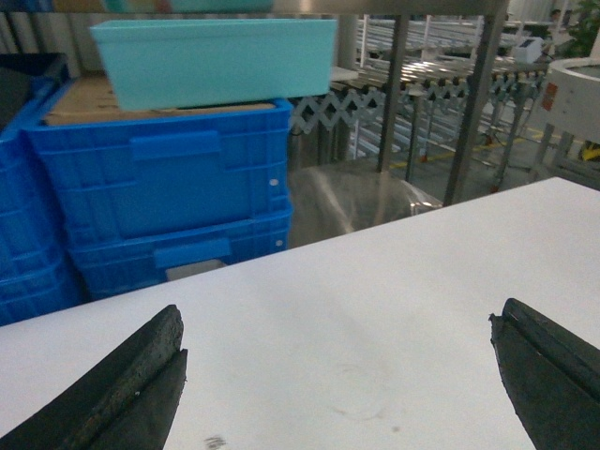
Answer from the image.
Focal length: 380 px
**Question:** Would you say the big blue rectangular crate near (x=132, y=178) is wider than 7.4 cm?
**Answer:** yes

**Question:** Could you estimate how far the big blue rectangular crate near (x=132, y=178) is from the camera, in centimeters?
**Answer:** 48.2 cm

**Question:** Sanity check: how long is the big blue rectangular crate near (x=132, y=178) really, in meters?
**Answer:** 0.296 m

